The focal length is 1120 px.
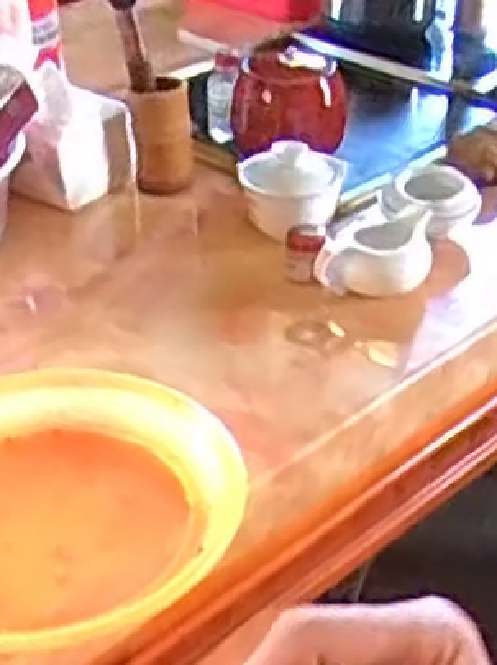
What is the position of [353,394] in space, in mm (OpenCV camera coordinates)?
(71, 42, 756)

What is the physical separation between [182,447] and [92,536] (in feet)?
0.271

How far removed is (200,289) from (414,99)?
1.650ft

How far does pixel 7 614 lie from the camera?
1.930 feet

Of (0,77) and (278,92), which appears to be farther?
(278,92)

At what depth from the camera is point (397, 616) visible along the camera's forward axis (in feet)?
1.017

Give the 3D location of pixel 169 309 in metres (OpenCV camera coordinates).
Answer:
(-0.059, -0.017, 0.839)

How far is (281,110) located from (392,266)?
0.236 m

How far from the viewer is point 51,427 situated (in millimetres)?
715

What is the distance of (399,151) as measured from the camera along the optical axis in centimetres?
114.5

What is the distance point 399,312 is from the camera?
86.1 centimetres

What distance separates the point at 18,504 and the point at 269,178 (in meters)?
0.372

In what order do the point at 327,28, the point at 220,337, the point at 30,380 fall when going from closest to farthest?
the point at 30,380
the point at 220,337
the point at 327,28

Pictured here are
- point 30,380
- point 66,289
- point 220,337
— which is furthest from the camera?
point 66,289

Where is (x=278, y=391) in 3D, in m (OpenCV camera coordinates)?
(0.020, 0.040, 0.760)

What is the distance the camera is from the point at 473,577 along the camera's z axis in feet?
4.428

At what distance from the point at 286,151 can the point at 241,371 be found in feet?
0.722

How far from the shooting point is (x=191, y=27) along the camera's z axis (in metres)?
1.502

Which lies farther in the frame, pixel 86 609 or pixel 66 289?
pixel 66 289

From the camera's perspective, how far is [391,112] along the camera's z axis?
125.5 centimetres

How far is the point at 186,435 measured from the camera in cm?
69.1

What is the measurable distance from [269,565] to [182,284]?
24.1 cm

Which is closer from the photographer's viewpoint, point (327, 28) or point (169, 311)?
point (169, 311)
